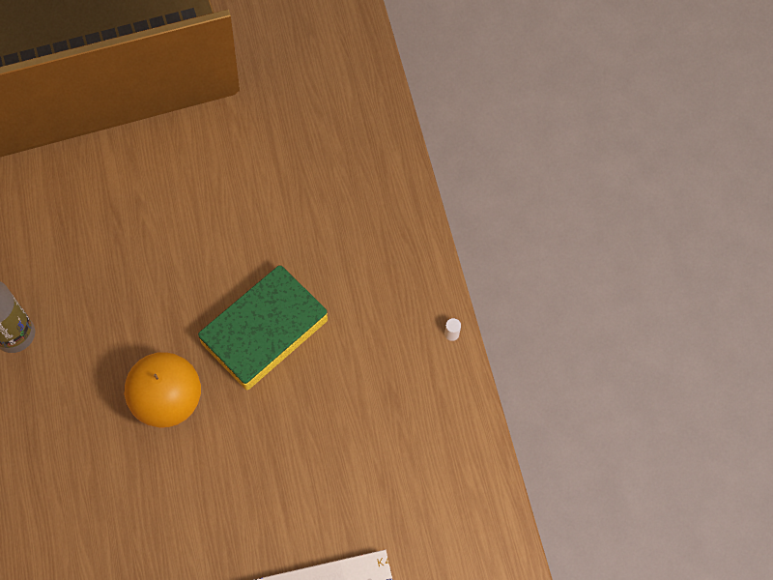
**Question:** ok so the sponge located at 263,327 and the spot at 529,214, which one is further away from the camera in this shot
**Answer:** the spot at 529,214

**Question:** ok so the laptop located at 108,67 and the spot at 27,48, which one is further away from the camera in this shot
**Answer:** the spot at 27,48

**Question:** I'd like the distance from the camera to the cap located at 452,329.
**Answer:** approximately 1162 millimetres

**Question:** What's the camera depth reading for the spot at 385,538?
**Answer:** approximately 1100 millimetres

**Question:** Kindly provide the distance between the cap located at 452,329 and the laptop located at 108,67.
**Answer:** approximately 436 millimetres

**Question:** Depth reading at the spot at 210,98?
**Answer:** approximately 1285 millimetres

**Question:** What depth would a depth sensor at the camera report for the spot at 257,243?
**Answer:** approximately 1225 millimetres

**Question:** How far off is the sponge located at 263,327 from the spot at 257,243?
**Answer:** approximately 112 millimetres

